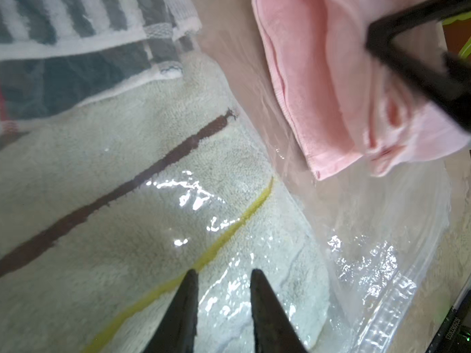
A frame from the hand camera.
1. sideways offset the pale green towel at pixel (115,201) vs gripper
2.2 inches left
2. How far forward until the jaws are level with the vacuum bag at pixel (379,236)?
5.2 inches
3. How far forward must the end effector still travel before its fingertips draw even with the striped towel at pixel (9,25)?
1.5 inches
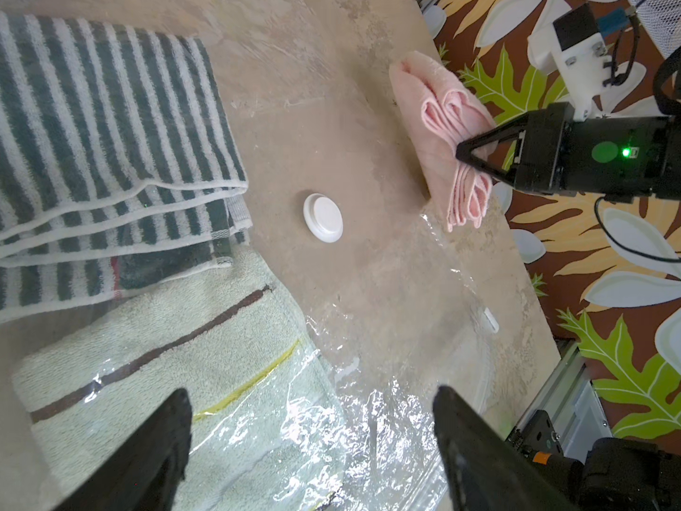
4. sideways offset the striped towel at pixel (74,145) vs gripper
6.6 inches left
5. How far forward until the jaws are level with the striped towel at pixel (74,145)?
6.1 inches
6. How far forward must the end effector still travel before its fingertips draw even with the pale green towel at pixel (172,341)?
3.9 inches
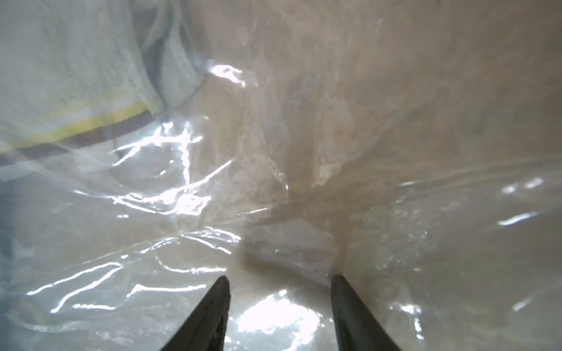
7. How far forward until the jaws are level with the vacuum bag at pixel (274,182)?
1.0 inches
